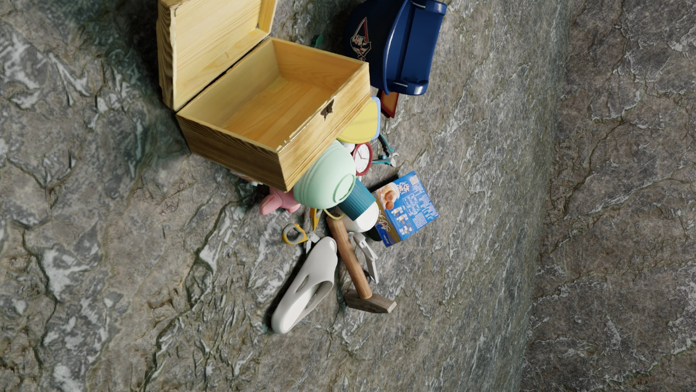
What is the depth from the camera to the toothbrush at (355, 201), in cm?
133.9
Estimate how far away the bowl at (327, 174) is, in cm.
100.7
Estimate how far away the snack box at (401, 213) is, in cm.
141.7
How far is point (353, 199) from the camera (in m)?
1.169
